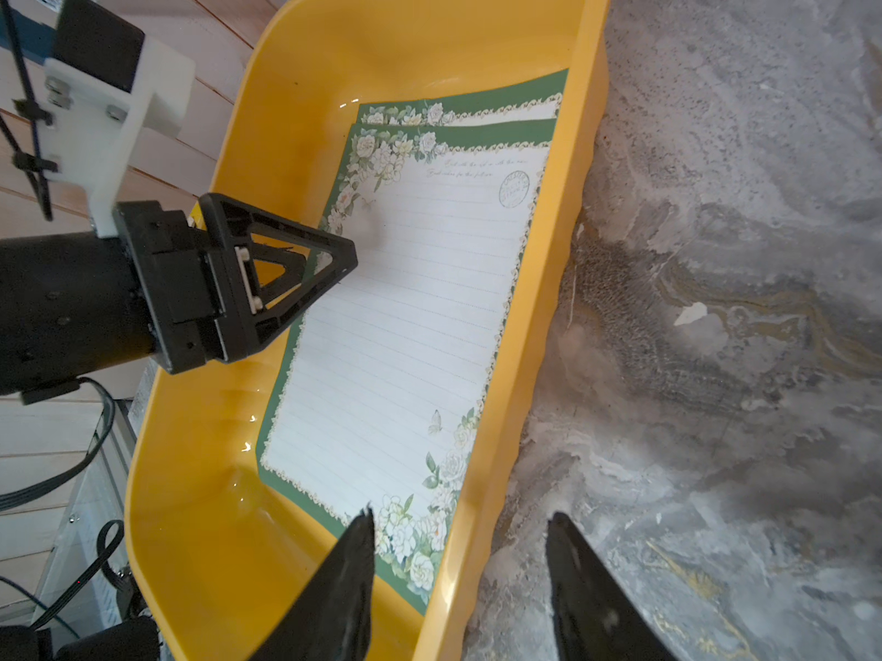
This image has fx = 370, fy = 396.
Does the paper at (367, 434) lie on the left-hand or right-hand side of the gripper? left
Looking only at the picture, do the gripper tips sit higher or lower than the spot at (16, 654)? higher
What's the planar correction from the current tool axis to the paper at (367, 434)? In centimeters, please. left: 6.0 centimetres, then down: 6.9 centimetres
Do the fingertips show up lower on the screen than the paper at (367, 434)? yes
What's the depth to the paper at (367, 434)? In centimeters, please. 22.6 centimetres
